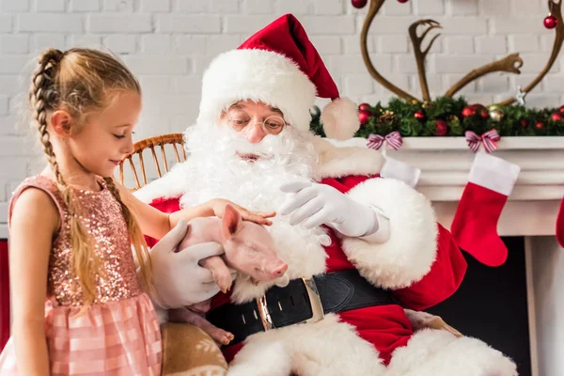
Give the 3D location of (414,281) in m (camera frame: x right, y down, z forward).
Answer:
(0.30, 0.21, 1.39)

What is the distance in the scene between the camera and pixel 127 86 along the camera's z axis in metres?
1.08

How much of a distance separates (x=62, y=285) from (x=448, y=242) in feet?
3.04

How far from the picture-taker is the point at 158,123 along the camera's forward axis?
2.36 m

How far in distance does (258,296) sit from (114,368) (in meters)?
0.34

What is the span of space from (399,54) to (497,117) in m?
0.57

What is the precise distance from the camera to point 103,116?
1.04 m

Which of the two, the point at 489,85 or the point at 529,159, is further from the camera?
the point at 489,85

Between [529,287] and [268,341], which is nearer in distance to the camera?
[268,341]

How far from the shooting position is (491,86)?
8.09ft

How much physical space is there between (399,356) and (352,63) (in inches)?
57.7

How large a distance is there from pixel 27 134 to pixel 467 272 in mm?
1826

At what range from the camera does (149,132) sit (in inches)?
92.9

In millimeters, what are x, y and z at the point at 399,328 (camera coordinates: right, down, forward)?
(259, 311, 1354)

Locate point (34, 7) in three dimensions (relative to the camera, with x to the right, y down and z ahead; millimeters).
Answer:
(-951, -691, 2346)

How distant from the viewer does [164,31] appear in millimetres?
2387

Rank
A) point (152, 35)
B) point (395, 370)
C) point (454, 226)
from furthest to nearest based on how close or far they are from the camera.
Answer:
point (152, 35), point (454, 226), point (395, 370)

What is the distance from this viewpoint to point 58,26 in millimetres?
2350

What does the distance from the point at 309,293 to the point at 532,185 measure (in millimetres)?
1136

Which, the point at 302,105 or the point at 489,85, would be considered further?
the point at 489,85

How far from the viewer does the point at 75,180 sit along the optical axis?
108 cm

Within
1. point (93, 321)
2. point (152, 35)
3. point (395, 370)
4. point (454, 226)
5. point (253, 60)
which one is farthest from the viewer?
point (152, 35)

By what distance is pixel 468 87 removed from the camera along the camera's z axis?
2.46 m
